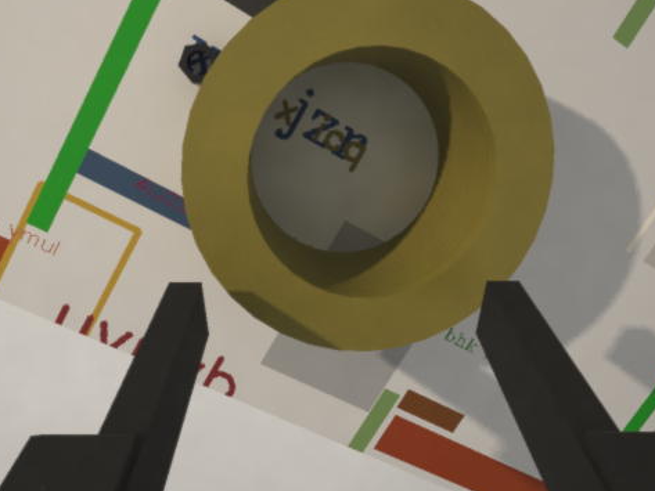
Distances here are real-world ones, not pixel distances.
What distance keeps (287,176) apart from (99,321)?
0.097m

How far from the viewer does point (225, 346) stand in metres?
0.198

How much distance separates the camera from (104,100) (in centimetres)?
16.3

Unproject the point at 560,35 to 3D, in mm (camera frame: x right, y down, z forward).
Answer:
(92, -84, 179)

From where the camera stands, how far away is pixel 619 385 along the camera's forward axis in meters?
0.233

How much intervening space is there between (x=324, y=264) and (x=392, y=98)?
0.230 feet

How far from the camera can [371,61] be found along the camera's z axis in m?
0.163

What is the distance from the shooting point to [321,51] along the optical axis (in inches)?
4.88

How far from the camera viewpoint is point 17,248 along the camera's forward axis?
6.85 inches

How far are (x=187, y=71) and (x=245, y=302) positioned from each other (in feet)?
0.277

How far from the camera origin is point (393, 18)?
12.4 centimetres

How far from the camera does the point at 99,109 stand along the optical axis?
164 millimetres

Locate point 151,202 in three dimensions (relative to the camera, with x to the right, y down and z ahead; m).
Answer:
(-0.069, -0.017, 0.176)
